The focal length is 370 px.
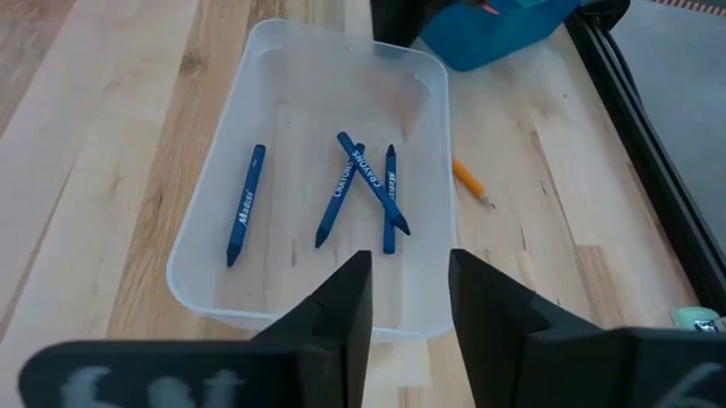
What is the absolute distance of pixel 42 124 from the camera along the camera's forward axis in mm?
236

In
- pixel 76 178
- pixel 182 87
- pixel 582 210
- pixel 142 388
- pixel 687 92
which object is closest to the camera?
pixel 142 388

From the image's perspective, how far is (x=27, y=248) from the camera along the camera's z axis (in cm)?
19.9

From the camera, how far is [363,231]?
0.818 ft

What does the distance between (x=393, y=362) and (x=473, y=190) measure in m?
0.142

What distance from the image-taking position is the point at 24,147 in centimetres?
22.6

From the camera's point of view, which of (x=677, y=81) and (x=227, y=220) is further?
(x=677, y=81)

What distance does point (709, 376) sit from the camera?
35 mm

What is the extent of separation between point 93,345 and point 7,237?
9.37 inches

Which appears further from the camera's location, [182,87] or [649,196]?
[649,196]

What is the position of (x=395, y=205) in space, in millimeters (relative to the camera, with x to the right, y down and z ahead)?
(19, 0, 252)

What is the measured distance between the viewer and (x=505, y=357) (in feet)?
0.225

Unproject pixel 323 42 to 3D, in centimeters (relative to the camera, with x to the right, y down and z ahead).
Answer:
(-2.9, -10.9, 24.4)

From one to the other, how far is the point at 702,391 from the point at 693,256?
1.118 ft

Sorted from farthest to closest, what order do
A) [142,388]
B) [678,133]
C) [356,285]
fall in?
1. [678,133]
2. [356,285]
3. [142,388]

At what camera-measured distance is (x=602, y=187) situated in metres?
0.321

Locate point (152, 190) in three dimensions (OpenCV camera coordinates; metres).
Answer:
(-0.136, -0.009, 0.231)

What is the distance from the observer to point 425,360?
0.218 m

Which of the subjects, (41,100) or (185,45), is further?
(185,45)

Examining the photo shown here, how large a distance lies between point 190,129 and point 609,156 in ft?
1.187

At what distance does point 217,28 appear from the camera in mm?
312

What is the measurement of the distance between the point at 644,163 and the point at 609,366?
0.374 metres

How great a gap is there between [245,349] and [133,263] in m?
0.213
